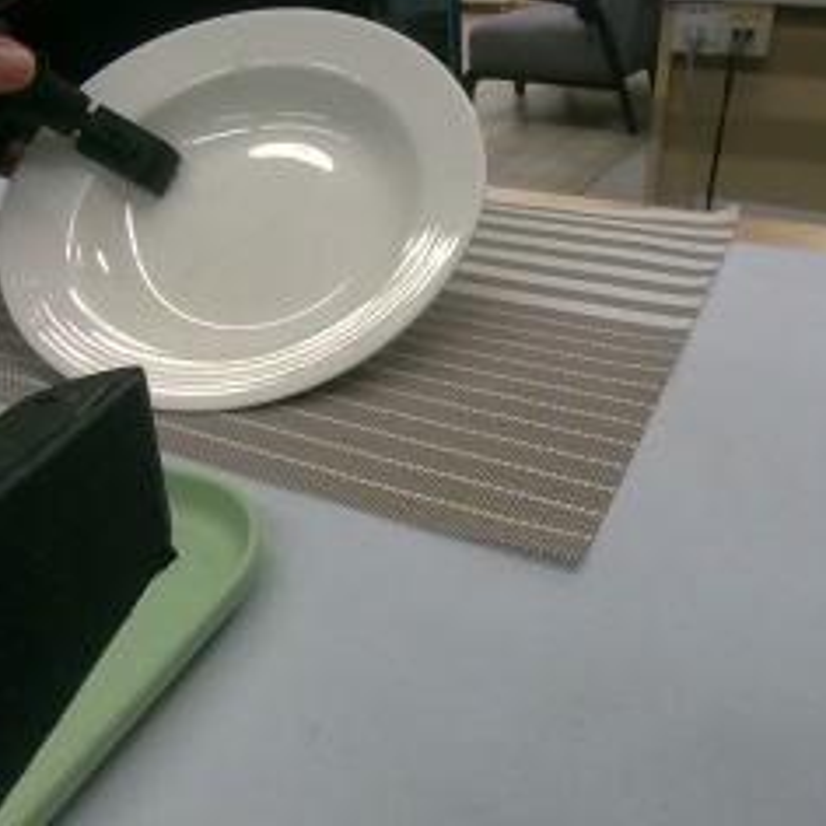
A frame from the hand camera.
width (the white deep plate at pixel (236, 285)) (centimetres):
21.0
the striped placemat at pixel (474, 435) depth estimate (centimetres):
26.8
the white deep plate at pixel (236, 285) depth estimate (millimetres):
326
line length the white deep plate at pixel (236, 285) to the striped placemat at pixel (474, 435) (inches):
5.3
